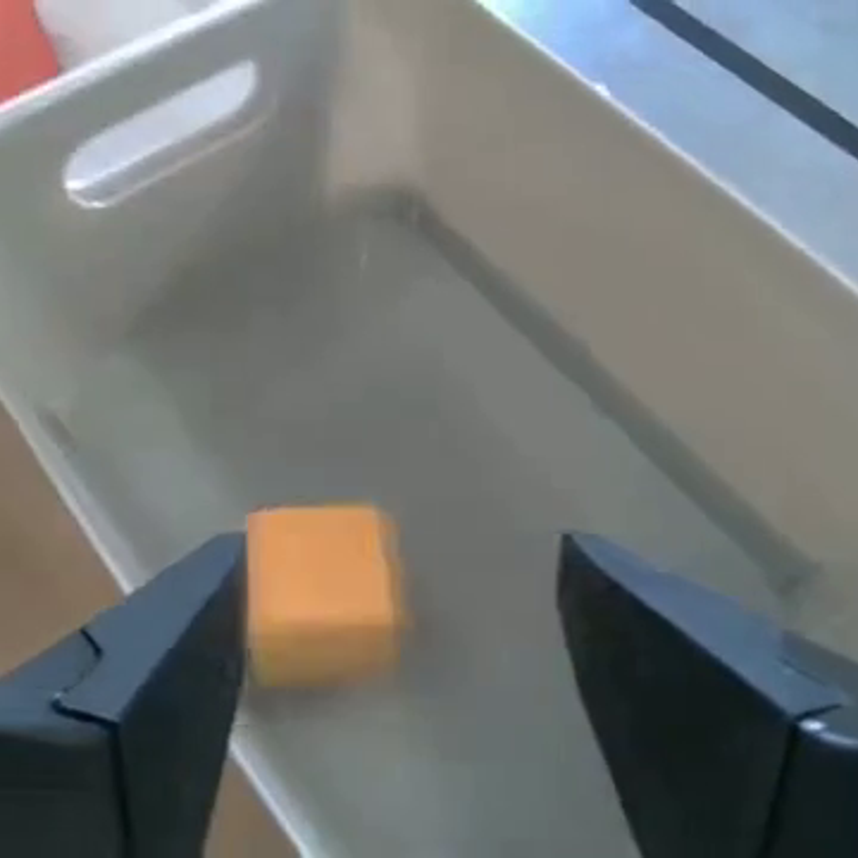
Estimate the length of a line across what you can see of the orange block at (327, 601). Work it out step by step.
Real size ≈ 4.1 cm
Endpoints: (327, 508), (327, 682)
Size in the image = 682 - 508 = 174 px
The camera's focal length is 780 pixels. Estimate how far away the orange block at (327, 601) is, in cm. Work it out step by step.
Depth = focal length * real size / size in the image = 780 * 4.1 / 174 = 18.4 cm
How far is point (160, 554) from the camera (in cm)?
20.6
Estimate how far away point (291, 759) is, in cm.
18.4
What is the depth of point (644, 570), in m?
0.092
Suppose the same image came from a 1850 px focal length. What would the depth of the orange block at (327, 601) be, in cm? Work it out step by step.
Depth = focal length * real size / size in the image = 1850 * 4.1 / 174 = 43.6 cm
